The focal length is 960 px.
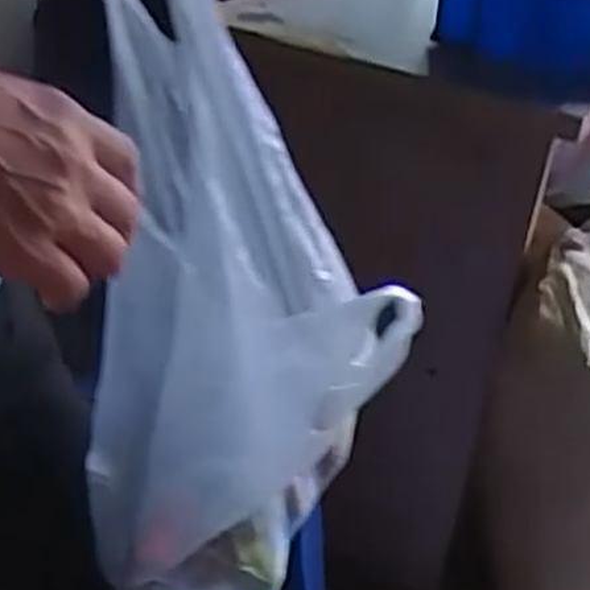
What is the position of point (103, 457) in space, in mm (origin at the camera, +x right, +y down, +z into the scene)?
(-119, 101, 583)

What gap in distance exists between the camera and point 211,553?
0.563m

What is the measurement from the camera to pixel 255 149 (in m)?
0.555

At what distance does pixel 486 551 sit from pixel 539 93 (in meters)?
0.604

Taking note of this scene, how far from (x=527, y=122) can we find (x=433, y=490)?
1.692ft

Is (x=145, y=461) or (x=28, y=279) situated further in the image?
(x=145, y=461)

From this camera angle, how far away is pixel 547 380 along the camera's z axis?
3.624 feet

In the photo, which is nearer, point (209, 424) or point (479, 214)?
point (209, 424)

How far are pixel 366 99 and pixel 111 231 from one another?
72.3cm

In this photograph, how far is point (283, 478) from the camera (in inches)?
21.62

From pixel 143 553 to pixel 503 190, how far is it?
2.036 feet

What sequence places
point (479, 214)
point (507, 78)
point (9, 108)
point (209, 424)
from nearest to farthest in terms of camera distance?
point (9, 108) < point (209, 424) < point (507, 78) < point (479, 214)

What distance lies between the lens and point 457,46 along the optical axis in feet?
3.463

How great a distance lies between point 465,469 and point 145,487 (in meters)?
0.742

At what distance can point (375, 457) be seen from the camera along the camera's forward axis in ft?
4.185

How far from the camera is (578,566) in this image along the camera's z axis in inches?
47.01

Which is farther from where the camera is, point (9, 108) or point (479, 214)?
point (479, 214)

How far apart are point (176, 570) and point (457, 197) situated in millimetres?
628

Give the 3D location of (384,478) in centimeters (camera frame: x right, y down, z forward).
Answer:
(12.1, 25.0, 128.4)

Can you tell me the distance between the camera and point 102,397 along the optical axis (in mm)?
591

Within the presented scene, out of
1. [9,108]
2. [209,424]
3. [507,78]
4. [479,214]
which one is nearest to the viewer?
[9,108]

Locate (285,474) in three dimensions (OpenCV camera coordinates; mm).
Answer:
(-5, 105, 548)

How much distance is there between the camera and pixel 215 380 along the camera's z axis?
54.7 cm
